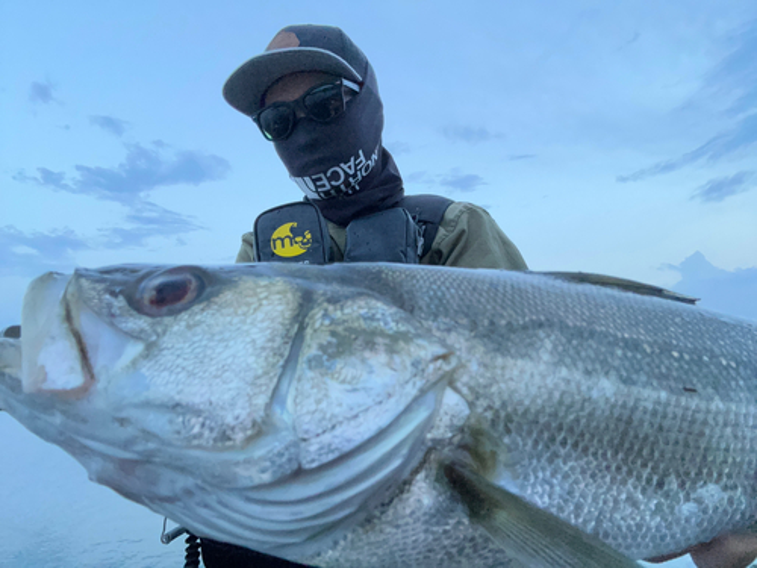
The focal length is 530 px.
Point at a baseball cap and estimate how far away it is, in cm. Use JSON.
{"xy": [294, 61], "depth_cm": 68.0}
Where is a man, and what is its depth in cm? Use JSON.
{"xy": [345, 165], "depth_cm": 69.9}
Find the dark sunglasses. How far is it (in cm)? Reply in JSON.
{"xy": [306, 105], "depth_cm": 68.3}
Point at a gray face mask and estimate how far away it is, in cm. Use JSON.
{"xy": [344, 159], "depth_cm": 69.8}
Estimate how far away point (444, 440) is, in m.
0.35
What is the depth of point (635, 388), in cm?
38.8
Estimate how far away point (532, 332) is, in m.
0.39
